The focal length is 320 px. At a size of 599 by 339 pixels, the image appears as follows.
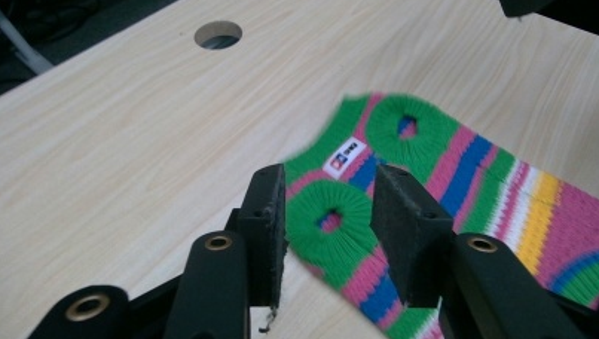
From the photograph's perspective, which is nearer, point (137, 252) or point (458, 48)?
point (137, 252)

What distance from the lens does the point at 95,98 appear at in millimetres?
285

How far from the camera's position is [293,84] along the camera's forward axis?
0.959 ft

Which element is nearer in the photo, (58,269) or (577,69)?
(58,269)

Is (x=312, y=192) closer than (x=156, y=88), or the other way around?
(x=312, y=192)

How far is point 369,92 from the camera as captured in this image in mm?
286

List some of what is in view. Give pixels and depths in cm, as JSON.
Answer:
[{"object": "sweater", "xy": [464, 194], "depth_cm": 22.0}]

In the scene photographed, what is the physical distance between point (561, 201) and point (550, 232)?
2.7 centimetres

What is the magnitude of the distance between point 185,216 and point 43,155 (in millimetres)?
134

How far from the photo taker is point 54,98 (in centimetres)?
28.5

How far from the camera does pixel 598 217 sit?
20.9 cm

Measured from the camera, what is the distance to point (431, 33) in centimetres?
33.2

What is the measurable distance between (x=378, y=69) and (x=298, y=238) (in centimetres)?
18.6

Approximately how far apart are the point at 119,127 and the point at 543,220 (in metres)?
0.323

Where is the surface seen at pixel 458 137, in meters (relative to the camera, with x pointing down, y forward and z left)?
(-0.024, 0.245, -0.121)

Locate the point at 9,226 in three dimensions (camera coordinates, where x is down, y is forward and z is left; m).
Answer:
(0.039, 0.220, 0.200)

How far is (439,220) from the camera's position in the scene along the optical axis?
0.237 feet

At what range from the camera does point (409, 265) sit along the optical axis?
7.7cm
